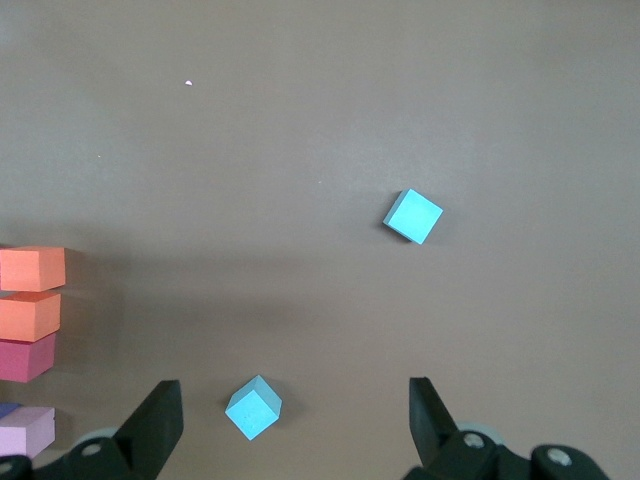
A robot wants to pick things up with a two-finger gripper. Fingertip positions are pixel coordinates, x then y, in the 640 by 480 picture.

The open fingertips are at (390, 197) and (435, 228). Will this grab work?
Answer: Yes

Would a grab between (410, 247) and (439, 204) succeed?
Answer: Yes

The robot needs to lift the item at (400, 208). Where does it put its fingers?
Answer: [[388, 200], [431, 232]]

